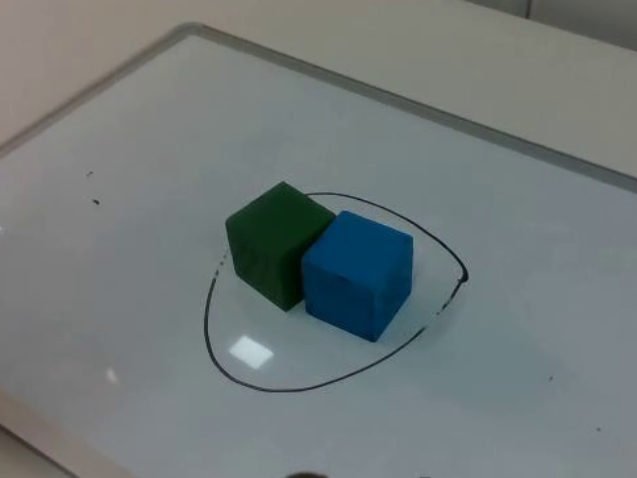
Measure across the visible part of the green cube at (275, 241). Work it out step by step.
Real size ≈ 6.6 cm
Edges: (249, 283), (305, 195)
Size in pixels = √((305 − 249)² + (283 − 195)²) = 104 px
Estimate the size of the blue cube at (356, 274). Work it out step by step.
Real size ≈ 6.7 cm
Edges: (334, 325), (378, 224)
Size in pixels = √((378 − 334)² + (325 − 224)²) = 110 px
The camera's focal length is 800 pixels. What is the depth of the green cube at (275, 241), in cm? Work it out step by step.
Distance from the camera = focal length × real size / size in pixels = 800 × 6.6 / 104 = 50.8 cm
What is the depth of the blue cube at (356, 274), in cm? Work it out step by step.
Distance from the camera = focal length × real size / size in pixels = 800 × 6.7 / 110 = 48.7 cm
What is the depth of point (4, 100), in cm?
64.7
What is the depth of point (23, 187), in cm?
57.8
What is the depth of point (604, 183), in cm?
59.4
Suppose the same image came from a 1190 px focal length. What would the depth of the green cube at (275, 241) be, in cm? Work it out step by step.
Distance from the camera = focal length × real size / size in pixels = 1190 × 6.6 / 104 = 75.5 cm
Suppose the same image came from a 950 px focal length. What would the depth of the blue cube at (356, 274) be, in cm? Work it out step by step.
Distance from the camera = focal length × real size / size in pixels = 950 × 6.7 / 110 = 57.9 cm
